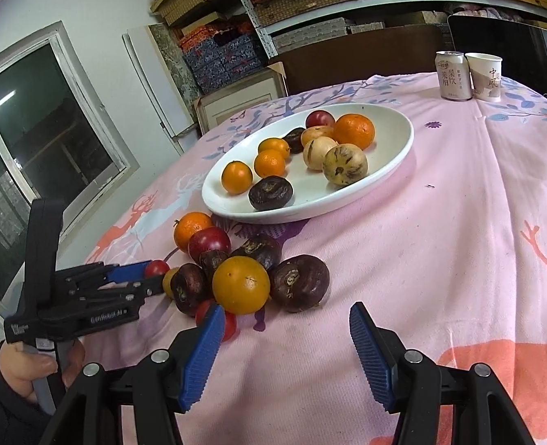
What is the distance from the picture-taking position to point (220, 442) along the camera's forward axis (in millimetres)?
100

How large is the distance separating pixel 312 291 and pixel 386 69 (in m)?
1.21

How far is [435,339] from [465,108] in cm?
37.9

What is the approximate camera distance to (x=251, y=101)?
1.30m

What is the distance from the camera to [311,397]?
109 millimetres

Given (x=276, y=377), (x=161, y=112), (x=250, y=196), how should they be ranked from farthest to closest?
(x=161, y=112) → (x=250, y=196) → (x=276, y=377)

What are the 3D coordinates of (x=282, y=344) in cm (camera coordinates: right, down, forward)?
(0.5, 7.6, 14.4)

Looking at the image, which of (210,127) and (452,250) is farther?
(210,127)

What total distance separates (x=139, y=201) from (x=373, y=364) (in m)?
0.53

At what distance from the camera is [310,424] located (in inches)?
3.79

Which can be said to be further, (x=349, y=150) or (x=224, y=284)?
(x=349, y=150)

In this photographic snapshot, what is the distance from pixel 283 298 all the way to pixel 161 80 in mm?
1675

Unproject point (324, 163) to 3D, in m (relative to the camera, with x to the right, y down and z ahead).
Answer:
(0.046, -0.054, 0.221)

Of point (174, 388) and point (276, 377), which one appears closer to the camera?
point (174, 388)

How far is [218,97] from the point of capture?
1385mm

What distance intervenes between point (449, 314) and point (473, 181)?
0.460 feet

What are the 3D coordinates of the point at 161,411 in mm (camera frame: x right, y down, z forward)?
(-31, 49, 48)

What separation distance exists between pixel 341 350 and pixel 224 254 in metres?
0.11

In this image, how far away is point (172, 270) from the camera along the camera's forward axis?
213 millimetres

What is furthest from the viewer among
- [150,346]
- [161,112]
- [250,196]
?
[161,112]

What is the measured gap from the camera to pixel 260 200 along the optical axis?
0.23 meters

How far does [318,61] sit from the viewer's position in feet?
3.49

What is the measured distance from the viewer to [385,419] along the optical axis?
0.271ft
